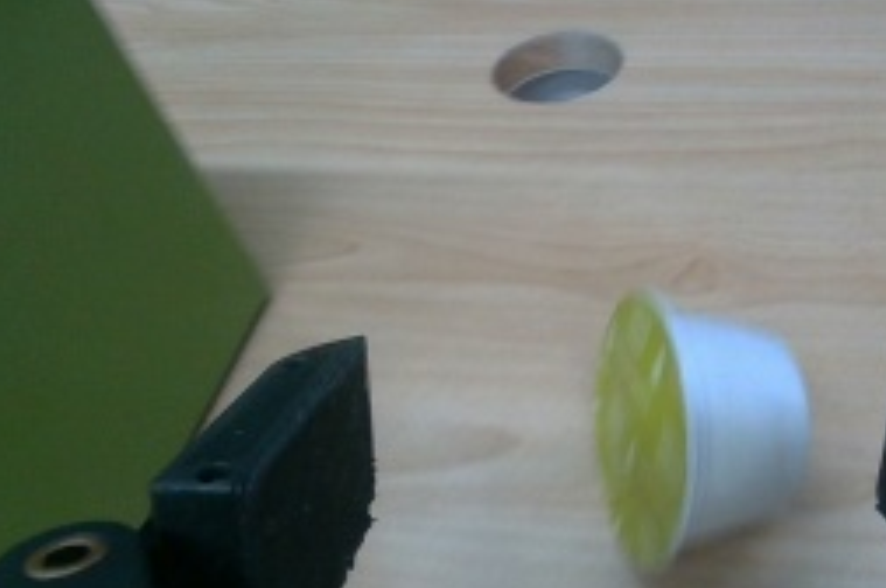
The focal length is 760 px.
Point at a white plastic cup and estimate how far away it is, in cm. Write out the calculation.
Location: (740, 383)
Edges: (685, 313), (722, 534)
Apparent size = sqrt((722 - 685)^2 + (534 - 313)^2) = 224 px
Physical size ≈ 4.2 cm
Depth = focal length * physical size / apparent size = 760 * 4.2 / 224 = 14.2 cm
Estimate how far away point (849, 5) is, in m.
0.284
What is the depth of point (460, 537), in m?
0.169
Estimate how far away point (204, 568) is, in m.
0.068
